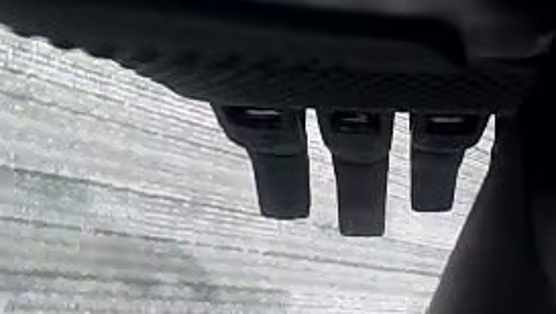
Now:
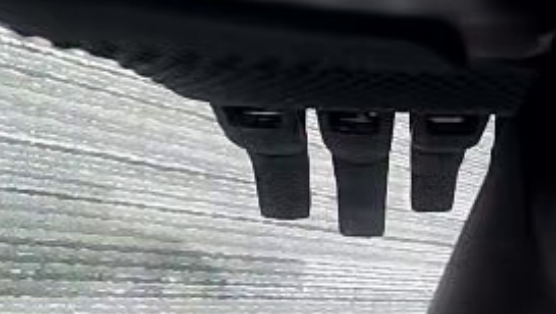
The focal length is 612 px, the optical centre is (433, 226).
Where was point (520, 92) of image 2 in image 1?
on the gripper
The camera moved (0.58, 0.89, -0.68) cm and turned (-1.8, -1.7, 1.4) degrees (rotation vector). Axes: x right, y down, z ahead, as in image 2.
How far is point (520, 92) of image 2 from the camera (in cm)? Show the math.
Match in image 1: it moves with the camera, so can't triangulate
Depth ≈ 7.7 cm
